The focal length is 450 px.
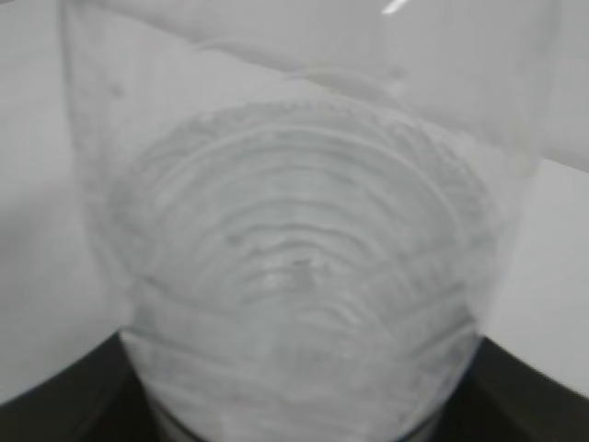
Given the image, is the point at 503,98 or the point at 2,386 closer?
the point at 2,386

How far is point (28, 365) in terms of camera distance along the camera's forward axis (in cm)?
25.6

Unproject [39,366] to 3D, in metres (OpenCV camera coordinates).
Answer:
(-0.145, 0.091, 0.256)

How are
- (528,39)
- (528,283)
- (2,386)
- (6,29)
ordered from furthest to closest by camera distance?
(6,29) → (528,39) → (528,283) → (2,386)

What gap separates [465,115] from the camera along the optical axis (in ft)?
1.352

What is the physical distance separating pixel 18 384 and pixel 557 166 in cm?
43.7

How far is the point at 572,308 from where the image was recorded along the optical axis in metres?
0.288

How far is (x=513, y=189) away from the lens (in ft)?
1.260

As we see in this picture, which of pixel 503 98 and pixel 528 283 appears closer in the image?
pixel 528 283

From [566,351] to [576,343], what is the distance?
0.010m

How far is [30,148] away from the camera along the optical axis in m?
0.436

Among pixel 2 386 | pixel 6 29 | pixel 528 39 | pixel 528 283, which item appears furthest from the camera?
pixel 6 29

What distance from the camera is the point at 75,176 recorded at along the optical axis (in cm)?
39.4

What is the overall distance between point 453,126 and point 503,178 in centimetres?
6.5

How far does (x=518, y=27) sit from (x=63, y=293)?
15.76 inches

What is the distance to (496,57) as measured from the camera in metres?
0.389

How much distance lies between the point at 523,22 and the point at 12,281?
432mm

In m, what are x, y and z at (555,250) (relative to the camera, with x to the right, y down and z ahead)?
(0.186, 0.034, 0.327)

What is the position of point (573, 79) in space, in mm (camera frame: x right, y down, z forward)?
(227, -102, 372)

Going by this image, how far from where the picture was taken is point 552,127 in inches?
15.82

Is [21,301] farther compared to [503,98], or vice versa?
[503,98]

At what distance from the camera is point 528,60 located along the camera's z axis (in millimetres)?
383

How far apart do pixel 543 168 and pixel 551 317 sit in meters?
0.172
